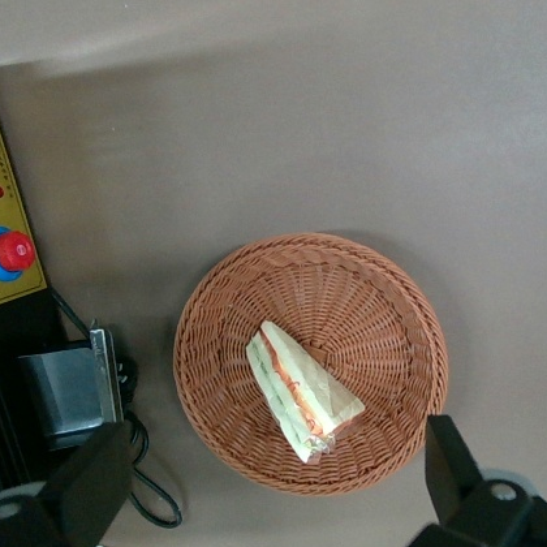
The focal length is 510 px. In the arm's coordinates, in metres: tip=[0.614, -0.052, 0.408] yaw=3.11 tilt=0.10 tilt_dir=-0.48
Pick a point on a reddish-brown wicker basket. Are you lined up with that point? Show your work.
Reddish-brown wicker basket: pixel (345, 301)
Where the gripper would land: (363, 264)
Gap right in the image ≈ -0.023 m
Gap up in the image ≈ -0.048 m
Image right, in the arm's axes = (cos(yaw), sin(yaw)) = (cos(3.11), sin(3.11)) = (-1.000, 0.032)
Image up, in the arm's axes = (-sin(yaw), cos(yaw)) = (-0.032, -1.000)
Move = gap right × image right + gap up × image up = -0.023 × (-1.000, 0.032) + (-0.048) × (-0.032, -1.000) = (0.025, 0.047) m
New position = tip + move = (0.614, -0.052) + (0.025, 0.047) = (0.639, -0.005) m
Length of the move = √(0.025² + 0.047²) = 0.053 m
Lined up (within 0.02 m)? 0.053 ≥ 0.02, so no
